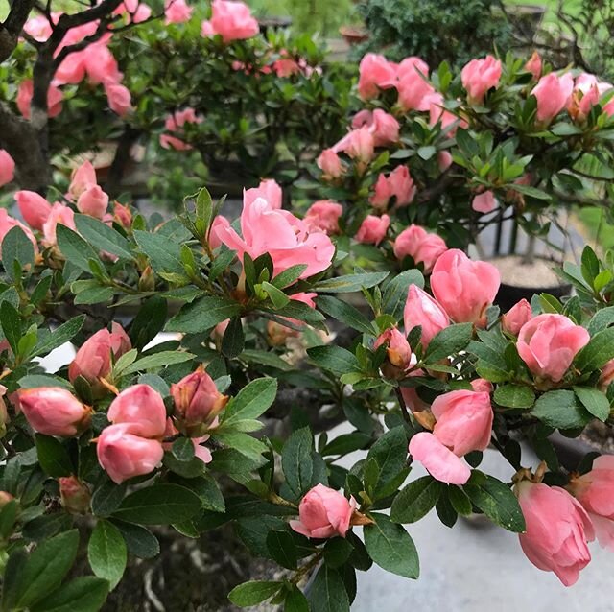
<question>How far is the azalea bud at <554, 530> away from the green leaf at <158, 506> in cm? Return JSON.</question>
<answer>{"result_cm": 15.2}</answer>
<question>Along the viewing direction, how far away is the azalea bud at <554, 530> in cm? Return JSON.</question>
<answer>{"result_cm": 37.7}</answer>
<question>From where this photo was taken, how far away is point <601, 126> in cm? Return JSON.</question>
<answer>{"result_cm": 53.0}</answer>
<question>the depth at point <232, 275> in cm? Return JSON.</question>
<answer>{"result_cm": 41.1}</answer>
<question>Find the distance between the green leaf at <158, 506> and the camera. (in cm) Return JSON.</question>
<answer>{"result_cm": 36.3}</answer>
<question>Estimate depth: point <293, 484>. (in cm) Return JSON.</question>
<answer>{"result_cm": 40.2}</answer>
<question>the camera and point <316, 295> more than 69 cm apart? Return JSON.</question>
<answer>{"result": false}</answer>
